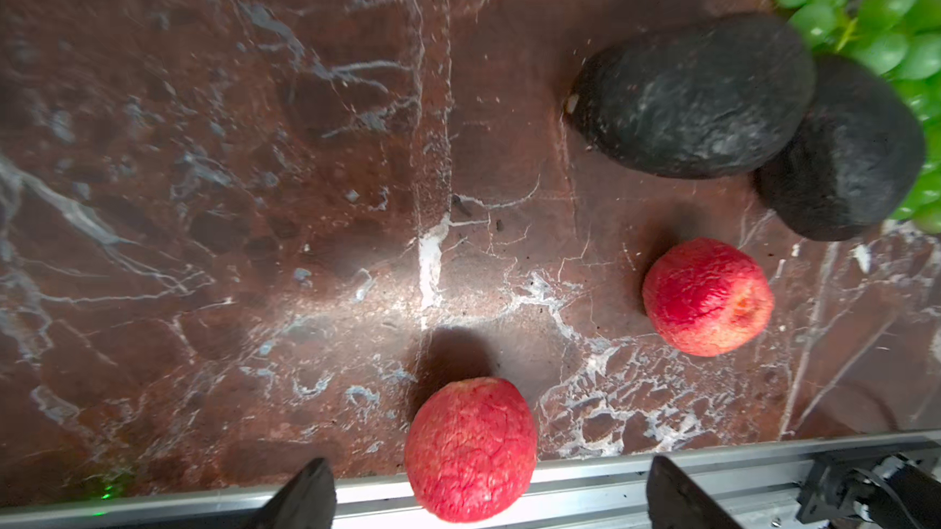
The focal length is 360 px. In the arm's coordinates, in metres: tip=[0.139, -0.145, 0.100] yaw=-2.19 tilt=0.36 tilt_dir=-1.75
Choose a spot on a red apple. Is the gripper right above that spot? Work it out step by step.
Red apple: at (708, 300)
Spot straight below the gripper: (428, 322)
Offset right in the image ≈ 0.125 m
Offset up in the image ≈ 0.011 m
Image right, in the arm's axes = (cos(yaw), sin(yaw)) = (cos(-2.19), sin(-2.19)) = (-0.580, -0.814)
Image up, in the arm's axes = (-sin(yaw), cos(yaw)) = (0.814, -0.580)
Move = offset right × image right + offset up × image up = 0.125 × (-0.580, -0.814) + 0.011 × (0.814, -0.580) = (-0.064, -0.108) m
Target = tip + move = (0.139, -0.145) + (-0.064, -0.108) = (0.075, -0.253) m
Distance to move = √((-0.064)² + (-0.108)²) = 0.126 m
Lined up (within 0.02 m)? 0.126 ≥ 0.02, so no
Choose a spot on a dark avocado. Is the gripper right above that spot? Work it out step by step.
Dark avocado: at (690, 101)
Spot straight below the gripper: (428, 322)
Offset right in the image ≈ 0.088 m
Offset up in the image ≈ 0.090 m
Image right, in the arm's axes = (cos(yaw), sin(yaw)) = (cos(-2.19), sin(-2.19)) = (-0.580, -0.814)
Image up, in the arm's axes = (-sin(yaw), cos(yaw)) = (0.814, -0.580)
Move = offset right × image right + offset up × image up = 0.088 × (-0.580, -0.814) + 0.090 × (0.814, -0.580) = (0.022, -0.124) m
Target = tip + move = (0.139, -0.145) + (0.022, -0.124) = (0.161, -0.269) m
Distance to move = √(0.022² + (-0.124)²) = 0.126 m
Lined up (within 0.02 m)? 0.126 ≥ 0.02, so no
